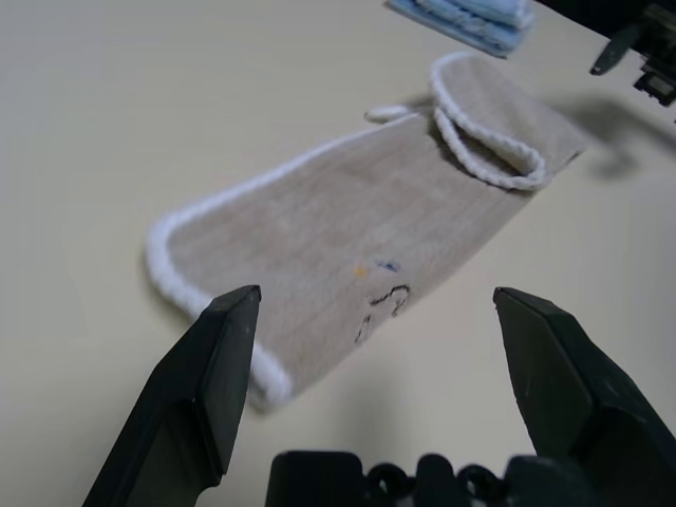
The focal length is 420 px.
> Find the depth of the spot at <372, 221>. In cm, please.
approximately 26.6 centimeters
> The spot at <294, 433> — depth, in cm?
approximately 18.2 centimeters
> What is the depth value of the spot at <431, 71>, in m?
approximately 0.316 meters
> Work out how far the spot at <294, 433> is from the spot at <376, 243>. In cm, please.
approximately 12.0 centimeters
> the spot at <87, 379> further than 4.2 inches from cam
yep
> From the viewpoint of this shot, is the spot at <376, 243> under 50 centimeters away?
yep
